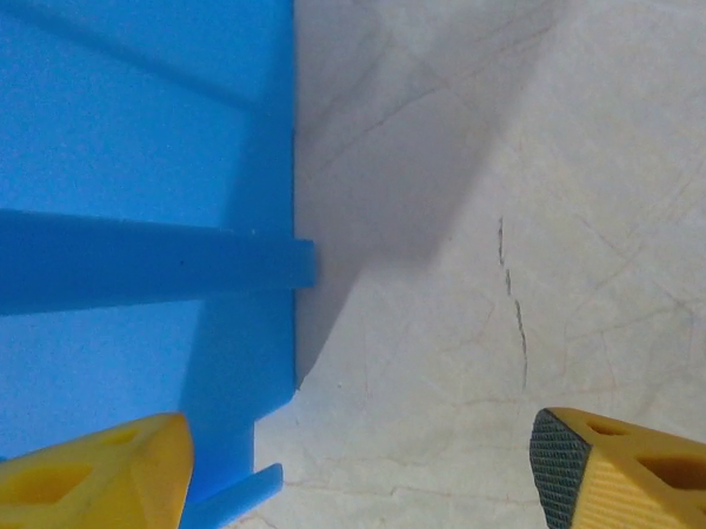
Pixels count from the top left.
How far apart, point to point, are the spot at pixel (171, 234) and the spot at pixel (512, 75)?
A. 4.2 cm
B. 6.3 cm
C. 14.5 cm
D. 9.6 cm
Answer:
D
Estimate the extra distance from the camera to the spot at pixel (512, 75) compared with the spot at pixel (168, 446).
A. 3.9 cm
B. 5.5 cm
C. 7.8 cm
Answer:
A
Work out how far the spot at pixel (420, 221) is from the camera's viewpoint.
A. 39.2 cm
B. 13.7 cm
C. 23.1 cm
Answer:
B
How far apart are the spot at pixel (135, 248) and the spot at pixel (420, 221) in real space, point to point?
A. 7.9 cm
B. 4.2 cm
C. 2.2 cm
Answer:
A
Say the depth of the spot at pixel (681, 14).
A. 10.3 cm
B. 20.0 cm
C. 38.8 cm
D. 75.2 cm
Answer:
A
